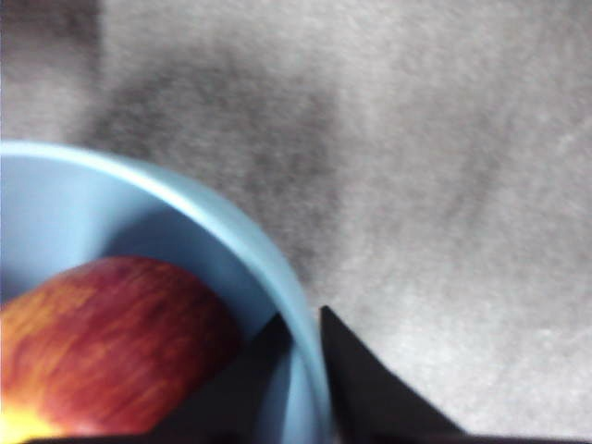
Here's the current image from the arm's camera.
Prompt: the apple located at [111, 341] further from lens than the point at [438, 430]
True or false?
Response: True.

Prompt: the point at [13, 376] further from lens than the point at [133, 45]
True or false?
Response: False.

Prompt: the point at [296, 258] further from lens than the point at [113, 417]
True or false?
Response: True.

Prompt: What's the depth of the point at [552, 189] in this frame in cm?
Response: Approximately 11.6 cm.

